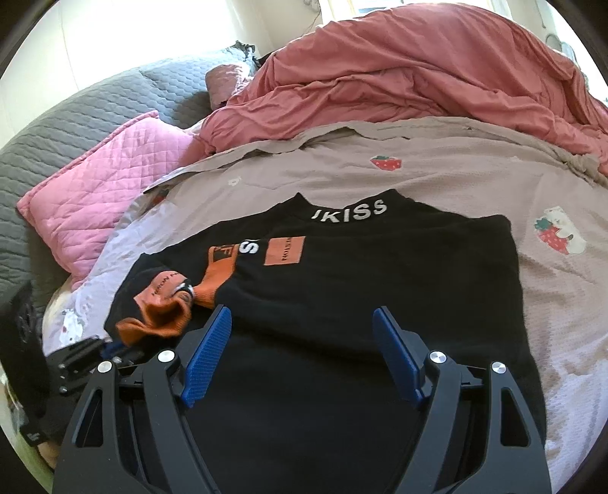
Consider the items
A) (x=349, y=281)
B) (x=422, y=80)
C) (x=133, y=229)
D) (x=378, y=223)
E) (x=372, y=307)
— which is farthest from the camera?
(x=133, y=229)

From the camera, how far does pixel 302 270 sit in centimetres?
22.9

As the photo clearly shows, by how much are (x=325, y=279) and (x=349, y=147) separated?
1.082 ft

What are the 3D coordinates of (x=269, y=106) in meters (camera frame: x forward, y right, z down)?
(0.526, -0.085, -0.376)

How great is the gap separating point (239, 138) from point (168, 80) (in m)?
0.78

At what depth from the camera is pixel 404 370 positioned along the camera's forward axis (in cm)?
7.3

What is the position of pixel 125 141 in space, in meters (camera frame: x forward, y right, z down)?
(0.589, -0.630, -0.388)

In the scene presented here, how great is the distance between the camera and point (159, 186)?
542 millimetres

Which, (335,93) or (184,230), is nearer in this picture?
(184,230)

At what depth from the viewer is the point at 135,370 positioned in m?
0.07

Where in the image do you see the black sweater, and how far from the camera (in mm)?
(380, 288), 192 mm

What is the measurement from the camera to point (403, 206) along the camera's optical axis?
0.836ft

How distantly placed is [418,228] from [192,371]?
0.23m

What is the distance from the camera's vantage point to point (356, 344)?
15.7cm

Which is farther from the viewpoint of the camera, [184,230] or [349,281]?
[184,230]

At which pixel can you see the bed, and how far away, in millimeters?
(436, 182), 279 millimeters

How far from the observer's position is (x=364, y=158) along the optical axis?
380 millimetres

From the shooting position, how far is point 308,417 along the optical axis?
5.07 inches

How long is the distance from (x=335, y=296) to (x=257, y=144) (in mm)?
464
